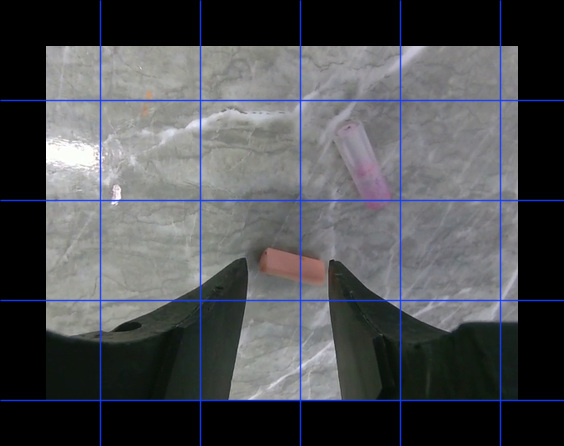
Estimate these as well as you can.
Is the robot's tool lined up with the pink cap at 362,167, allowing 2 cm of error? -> No
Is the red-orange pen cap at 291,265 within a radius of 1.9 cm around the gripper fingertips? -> Yes
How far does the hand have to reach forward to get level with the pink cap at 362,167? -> About 2.4 cm
